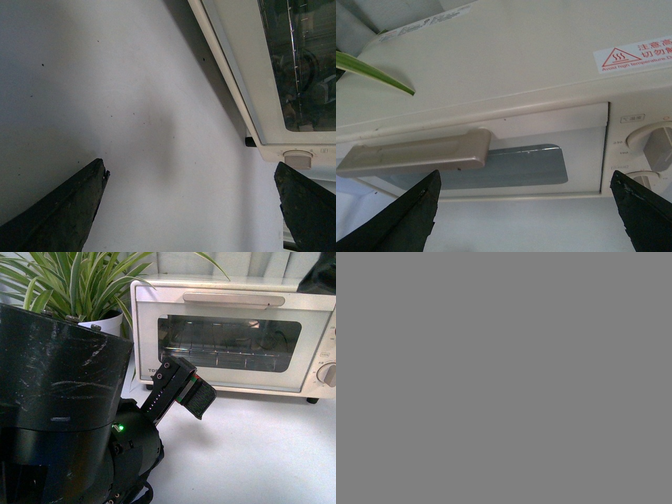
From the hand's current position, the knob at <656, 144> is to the right.
